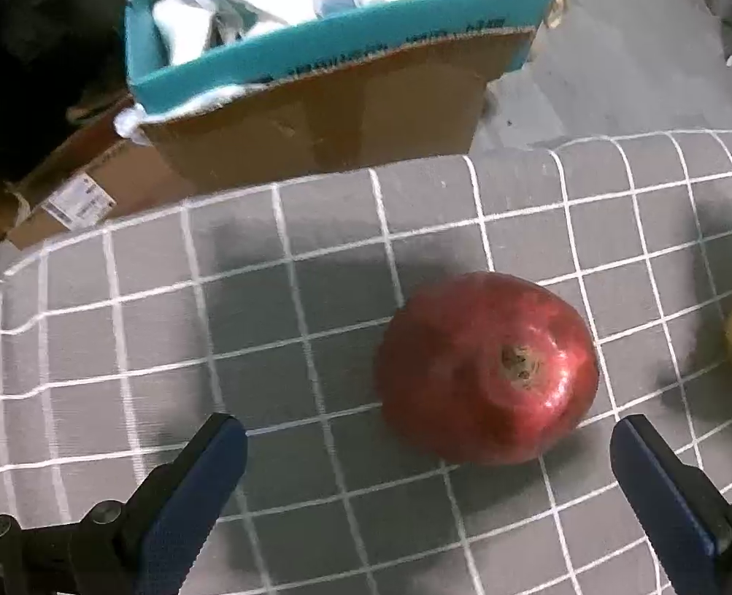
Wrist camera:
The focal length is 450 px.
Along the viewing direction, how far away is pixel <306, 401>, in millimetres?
174 mm

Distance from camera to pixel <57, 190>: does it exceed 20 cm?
yes

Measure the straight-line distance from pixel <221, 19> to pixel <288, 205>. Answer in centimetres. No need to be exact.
26 cm

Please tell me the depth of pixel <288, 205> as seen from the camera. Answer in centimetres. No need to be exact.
18 cm

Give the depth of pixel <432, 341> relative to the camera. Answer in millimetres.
129 mm

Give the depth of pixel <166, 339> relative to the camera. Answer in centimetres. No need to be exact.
18 cm

